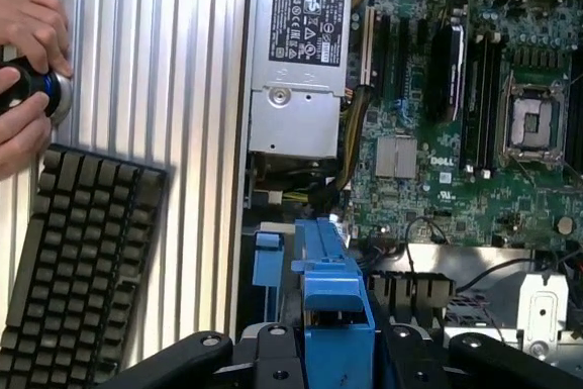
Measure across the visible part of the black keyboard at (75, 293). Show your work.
Physical size ≈ 12.0 cm
Endpoints: (16, 280), (132, 307)
Apparent size = √((132 - 16)² + (307 - 280)²) = 119 px
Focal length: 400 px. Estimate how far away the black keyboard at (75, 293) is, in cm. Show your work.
Distance from the camera = focal length · physical size / apparent size = 400 · 12.0 / 119 = 40.3 cm
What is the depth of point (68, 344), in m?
0.410
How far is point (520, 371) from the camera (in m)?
0.087
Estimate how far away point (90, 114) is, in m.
0.437
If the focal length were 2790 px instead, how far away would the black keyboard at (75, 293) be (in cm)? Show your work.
Distance from the camera = focal length · physical size / apparent size = 2790 · 12.0 / 119 = 281.3 cm
